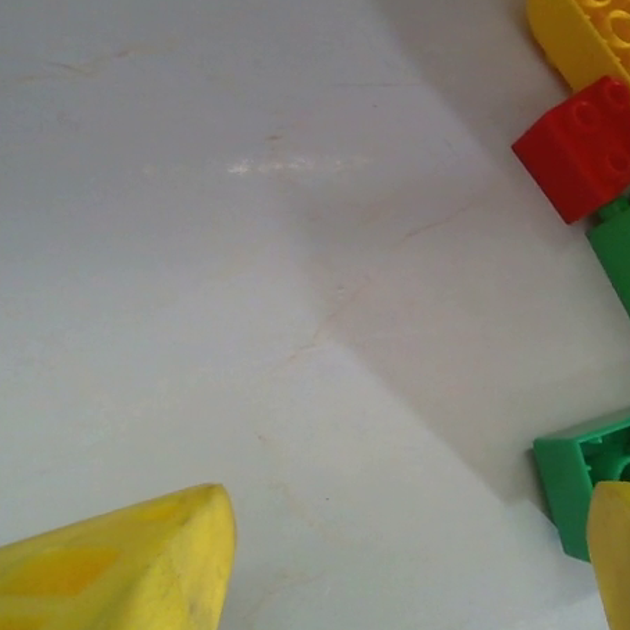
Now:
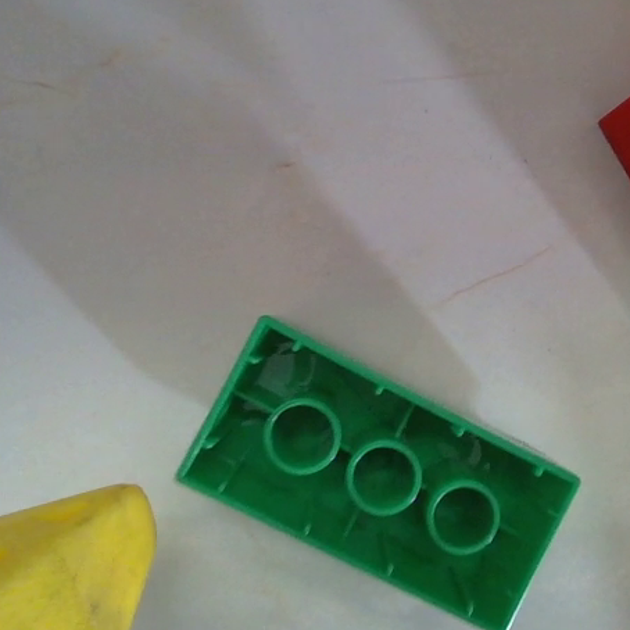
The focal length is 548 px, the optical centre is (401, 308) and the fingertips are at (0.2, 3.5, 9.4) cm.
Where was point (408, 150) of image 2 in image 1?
[368, 134]
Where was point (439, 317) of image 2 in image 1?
[398, 252]
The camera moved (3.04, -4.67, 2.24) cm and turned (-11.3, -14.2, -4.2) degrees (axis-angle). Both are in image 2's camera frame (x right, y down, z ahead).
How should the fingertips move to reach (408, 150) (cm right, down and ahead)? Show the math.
In image 1: (368, 134)
Lens distortion: small
Corrected for the turn = (368, 134) rotated by (11.3, 14.2, 4.2) degrees = (527, 3)
Shift in y = 3 - 150 = -147 px
Pixels from centre = 3 - 308 = -305 px
Depth = (focal length * move down - pixels from centre * move ahead) / shift = (548 * (-4.67) - (-305) * 2.24) / (-147) = (-2559.16 - (-683.2)) / (-147) = -1875.96 / (-147) = 12.8 cm
Right of the camera = (x - centre x) * depth / focal length = (408 - 401) * 12.8 / 548 = 0.2 cm
Down from the camera = (y - centre y) * depth / focal length = (150 - 308) * 12.8 / 548 = -3.7 cm
Offset = (right, down, depth) - fingertips = (0.2, -3.7, 12.8) - (0.2, 3.5, 9.4) = (0.0, -7.2, 3.4) cm
Would the fingertips close on that exact spot? no
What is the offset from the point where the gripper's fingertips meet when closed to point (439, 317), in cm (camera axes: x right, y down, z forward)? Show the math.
In image 1: (398, 252)
Lens distortion: small
Corrected for the turn = (398, 252) rotated by (11.3, 14.2, 4.2) degrees = (548, 140)
Shift in y = 140 - 317 = -177 px
Pixels from centre = 140 - 308 = -168 px
Depth = (focal length * move down - pixels from centre * move ahead) / shift = (548 * (-4.67) - (-168) * 2.24) / (-177) = (-2559.16 - (-376.32)) / (-177) = -2182.84 / (-177) = 12.3 cm
Right of the camera = (x - centre x) * depth / focal length = (439 - 401) * 12.3 / 548 = 0.9 cm
Down from the camera = (y - centre y) * depth / focal length = (317 - 308) * 12.3 / 548 = 0.2 cm
Offset = (right, down, depth) - fingertips = (0.9, 0.2, 12.3) - (0.2, 3.5, 9.4) = (0.7, -3.3, 2.9) cm
Would the fingertips close on that exact spot? no
